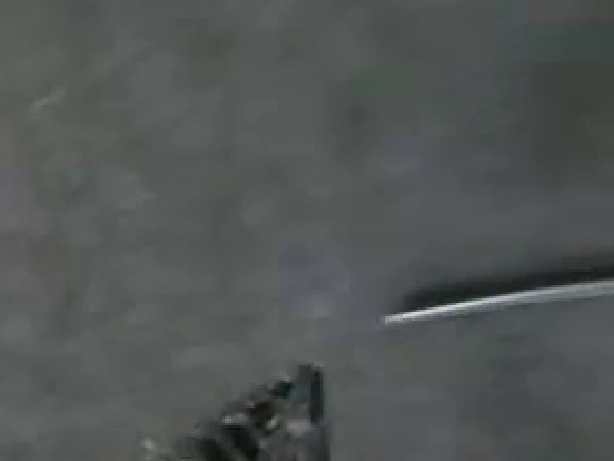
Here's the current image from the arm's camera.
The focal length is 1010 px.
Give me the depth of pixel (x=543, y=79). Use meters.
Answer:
0.140 m
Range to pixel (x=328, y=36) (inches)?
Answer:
5.6 in
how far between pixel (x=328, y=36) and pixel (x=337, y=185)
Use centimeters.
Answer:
2.3 cm
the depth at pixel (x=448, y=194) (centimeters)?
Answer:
15.0 cm
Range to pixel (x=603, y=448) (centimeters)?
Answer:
16.5 cm
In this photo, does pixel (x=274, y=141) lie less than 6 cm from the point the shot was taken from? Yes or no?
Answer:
no
